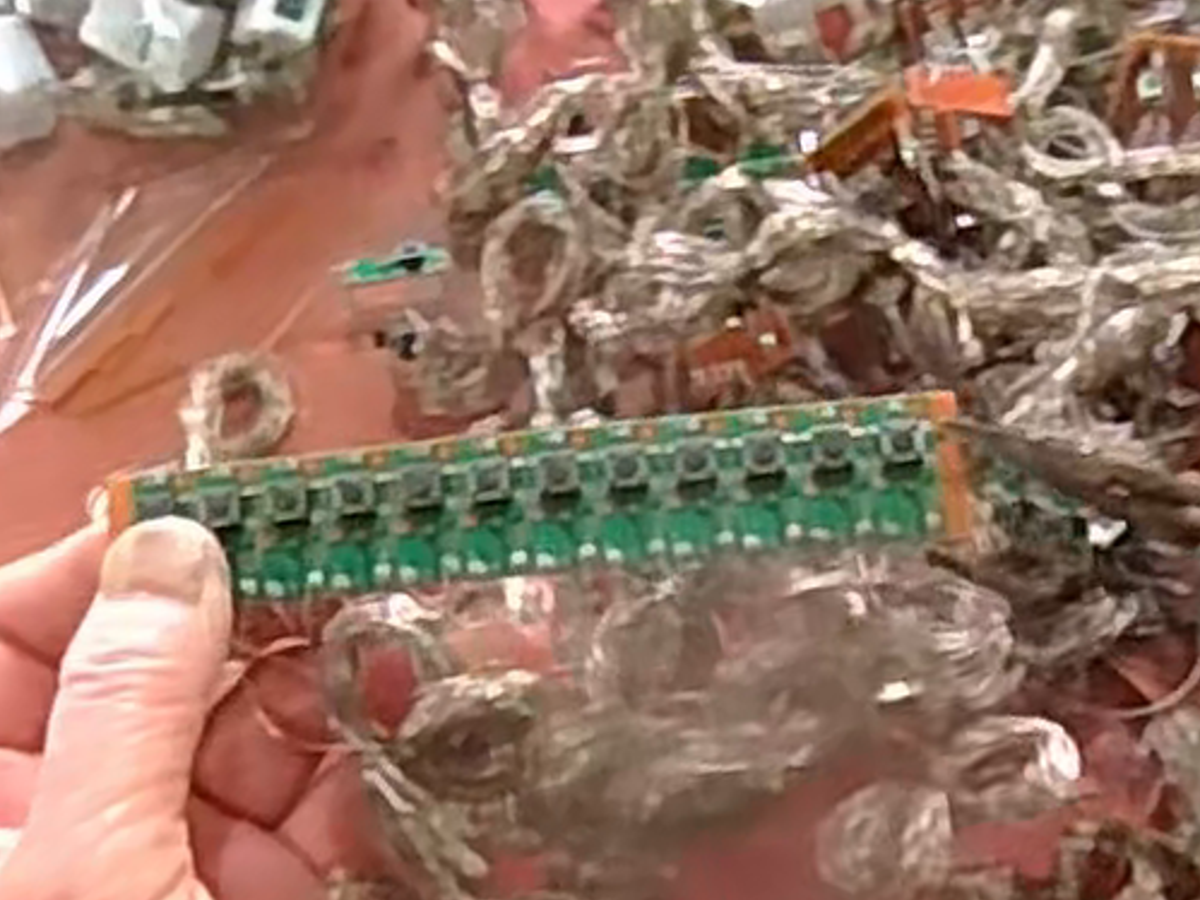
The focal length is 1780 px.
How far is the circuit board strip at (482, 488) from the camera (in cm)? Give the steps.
Opposite edges: (112, 521), (955, 439)
Physical span ≈ 12.4 cm
Apparent span = √((955 − 112)² + (521 − 439)²) = 847 px
Depth = focal length × physical span / apparent span = 1780 × 12.4 / 847 = 26.1 cm
